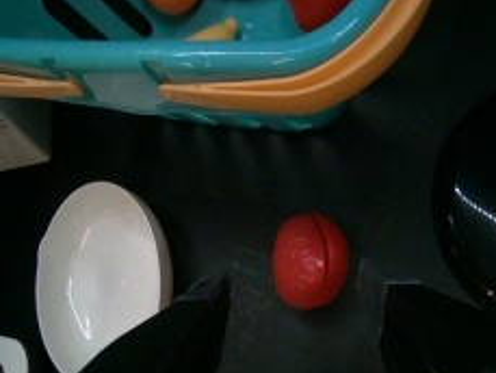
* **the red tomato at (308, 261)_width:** 4.4 cm
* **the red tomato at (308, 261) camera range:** 19.2 cm
